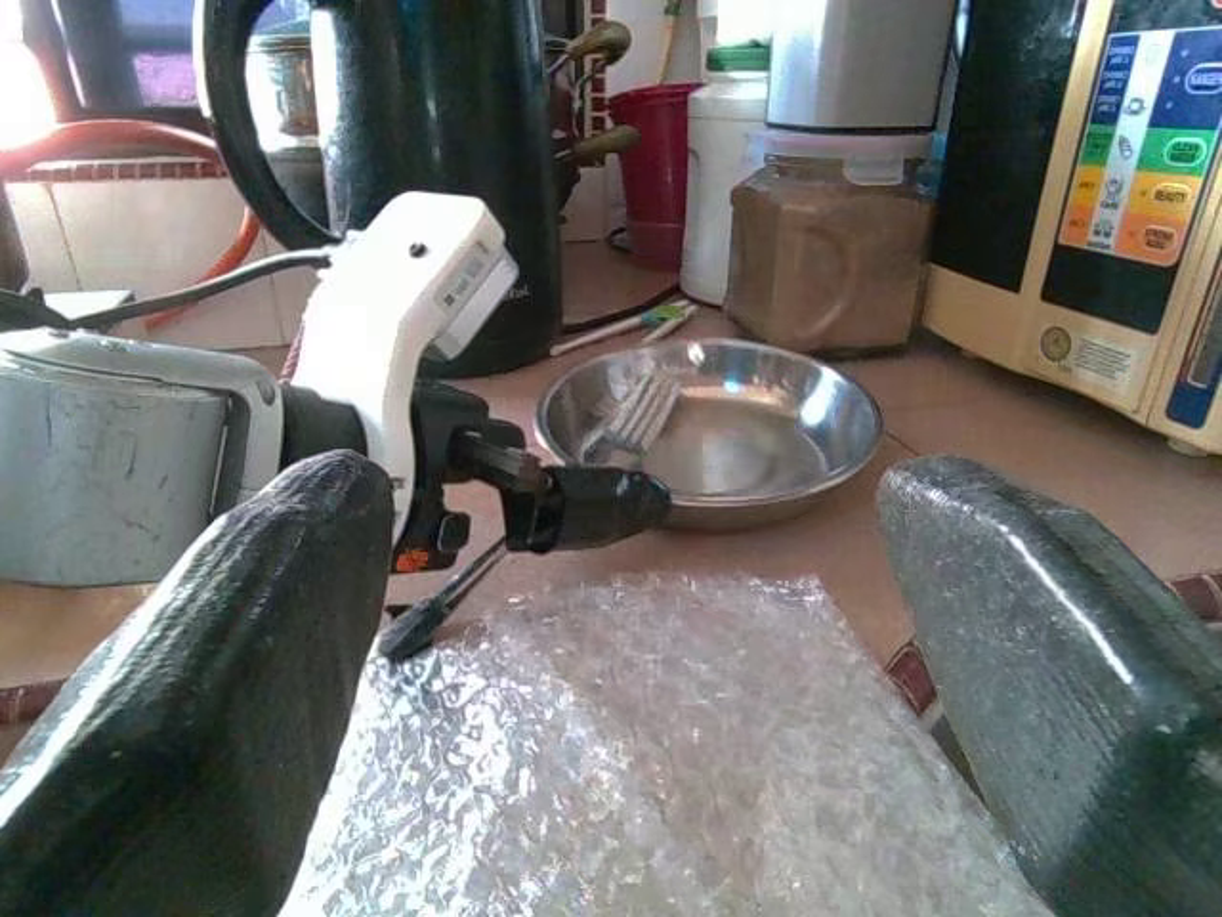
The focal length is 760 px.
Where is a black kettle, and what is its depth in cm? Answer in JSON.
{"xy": [430, 86], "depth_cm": 45.1}
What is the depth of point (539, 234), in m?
0.504
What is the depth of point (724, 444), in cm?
38.8
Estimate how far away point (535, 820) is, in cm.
17.8
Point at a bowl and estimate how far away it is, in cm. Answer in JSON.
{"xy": [766, 428], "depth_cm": 39.9}
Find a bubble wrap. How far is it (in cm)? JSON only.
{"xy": [638, 746], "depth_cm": 19.5}
